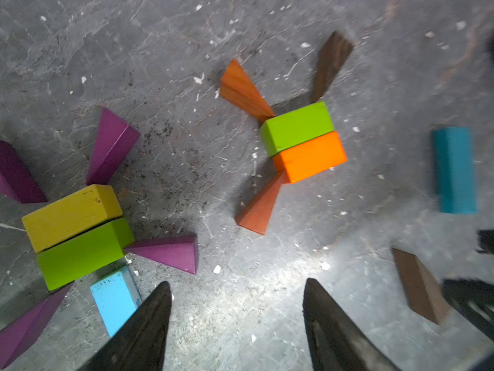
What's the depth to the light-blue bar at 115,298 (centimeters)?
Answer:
Its depth is about 18 centimeters.
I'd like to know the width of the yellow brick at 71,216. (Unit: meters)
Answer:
Looks like 0.03 meters.
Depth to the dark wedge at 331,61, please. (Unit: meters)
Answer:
Roughly 0.20 meters from the viewpoint.
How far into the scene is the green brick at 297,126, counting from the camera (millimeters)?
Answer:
It's 191 millimeters away.
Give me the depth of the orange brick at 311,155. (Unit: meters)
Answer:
That's 0.19 meters.
